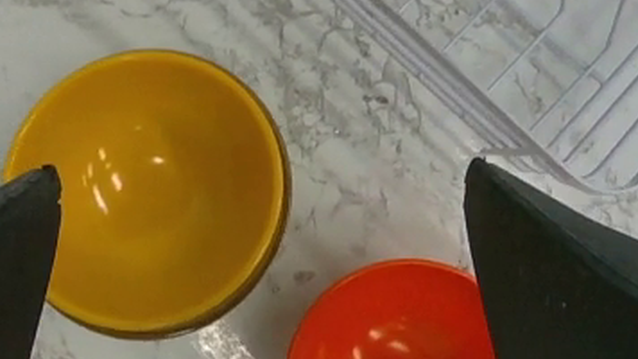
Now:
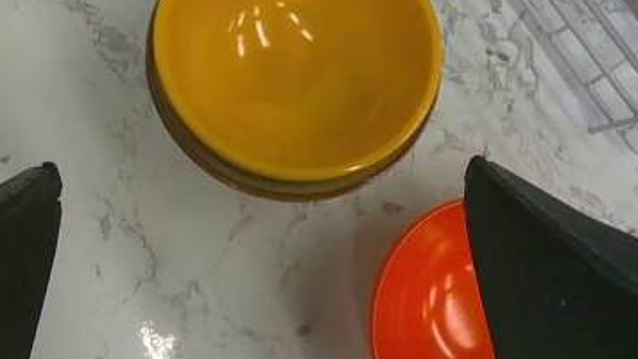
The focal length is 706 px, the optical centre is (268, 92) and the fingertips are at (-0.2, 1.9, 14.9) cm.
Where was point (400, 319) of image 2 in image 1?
out of view
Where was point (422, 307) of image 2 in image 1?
out of view
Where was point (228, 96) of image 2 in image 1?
[96, 246]
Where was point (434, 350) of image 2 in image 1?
out of view
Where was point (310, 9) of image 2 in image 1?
[152, 134]
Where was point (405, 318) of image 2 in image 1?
out of view
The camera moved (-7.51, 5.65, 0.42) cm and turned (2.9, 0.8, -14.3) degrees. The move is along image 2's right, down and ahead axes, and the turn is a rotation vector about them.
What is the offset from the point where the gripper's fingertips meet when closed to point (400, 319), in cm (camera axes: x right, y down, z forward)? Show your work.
Match in image 1: out of view, so can't triangulate
Depth ≈ 30.3 cm
Right of the camera = (x - centre x) · depth / focal length = (400 - 268) · 30.3 / 706 = 5.7 cm
Down from the camera = (y - centre y) · depth / focal length = (319 - 92) · 30.3 / 706 = 9.7 cm
Offset = (right, down, depth) - fingertips = (5.7, 9.7, 30.3) - (-0.2, 1.9, 14.9) = (5.9, 7.8, 15.4) cm
Would closing now pinch that exact spot? no
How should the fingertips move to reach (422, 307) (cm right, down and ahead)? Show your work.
Match in image 1: out of view, so can't triangulate
Depth ≈ 31.3 cm
Right of the camera = (x - centre x) · depth / focal length = (422 - 268) · 31.3 / 706 = 6.8 cm
Down from the camera = (y - centre y) · depth / focal length = (307 - 92) · 31.3 / 706 = 9.5 cm
Offset = (right, down, depth) - fingertips = (6.8, 9.5, 31.3) - (-0.2, 1.9, 14.9) = (7.0, 7.6, 16.4) cm
Would closing now pinch that exact spot? no
